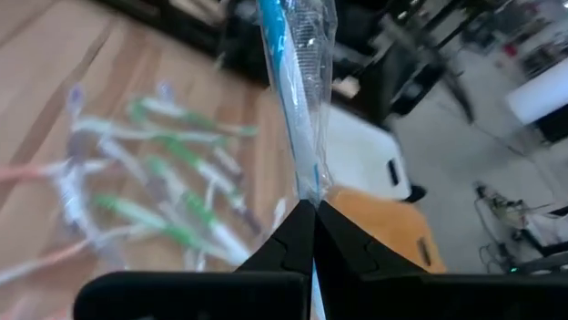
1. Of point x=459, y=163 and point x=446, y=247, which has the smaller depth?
Point x=446, y=247.
